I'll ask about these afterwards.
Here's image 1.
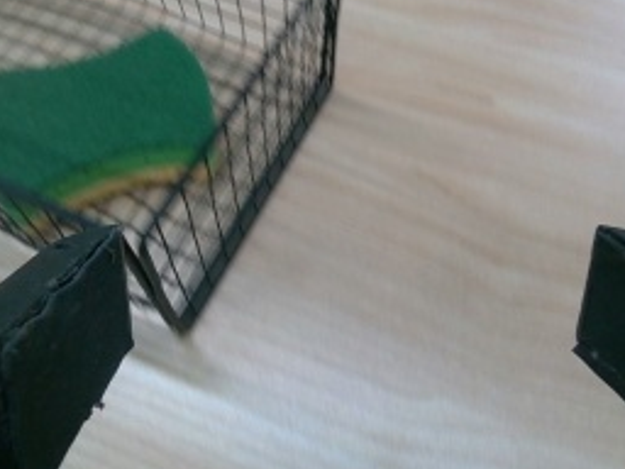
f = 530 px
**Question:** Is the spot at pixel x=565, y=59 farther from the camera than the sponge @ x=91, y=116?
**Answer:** Yes.

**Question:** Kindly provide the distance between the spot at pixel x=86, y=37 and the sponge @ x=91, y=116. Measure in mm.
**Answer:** 87

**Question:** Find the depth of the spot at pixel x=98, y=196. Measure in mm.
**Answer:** 224

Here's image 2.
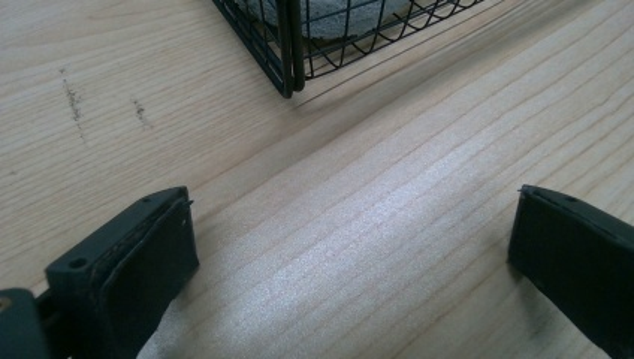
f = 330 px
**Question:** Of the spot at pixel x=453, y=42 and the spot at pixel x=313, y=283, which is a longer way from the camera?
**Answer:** spot at pixel x=453, y=42

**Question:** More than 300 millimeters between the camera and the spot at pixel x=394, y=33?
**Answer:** No.

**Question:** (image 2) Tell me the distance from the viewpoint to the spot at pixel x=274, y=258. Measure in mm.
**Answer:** 99

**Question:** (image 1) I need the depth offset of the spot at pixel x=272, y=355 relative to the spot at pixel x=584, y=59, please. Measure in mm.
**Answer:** -80

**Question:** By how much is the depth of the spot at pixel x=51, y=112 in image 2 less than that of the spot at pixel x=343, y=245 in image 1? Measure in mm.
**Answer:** 98

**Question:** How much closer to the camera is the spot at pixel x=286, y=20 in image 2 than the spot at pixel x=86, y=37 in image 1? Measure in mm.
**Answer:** 191

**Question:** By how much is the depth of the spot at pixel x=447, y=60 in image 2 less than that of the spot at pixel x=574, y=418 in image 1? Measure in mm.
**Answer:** 57

